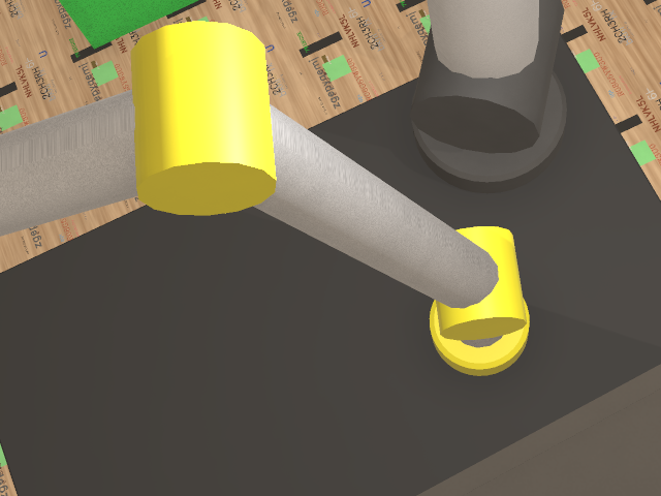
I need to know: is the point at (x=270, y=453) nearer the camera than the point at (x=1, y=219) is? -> no
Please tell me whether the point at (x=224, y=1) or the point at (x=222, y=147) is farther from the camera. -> the point at (x=224, y=1)
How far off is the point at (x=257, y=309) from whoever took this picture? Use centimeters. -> 94.3 centimeters
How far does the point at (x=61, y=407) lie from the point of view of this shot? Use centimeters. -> 94.1 centimeters
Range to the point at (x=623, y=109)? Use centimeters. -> 171.1 centimeters
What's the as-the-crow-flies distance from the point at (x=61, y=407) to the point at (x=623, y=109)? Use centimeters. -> 109.6 centimeters
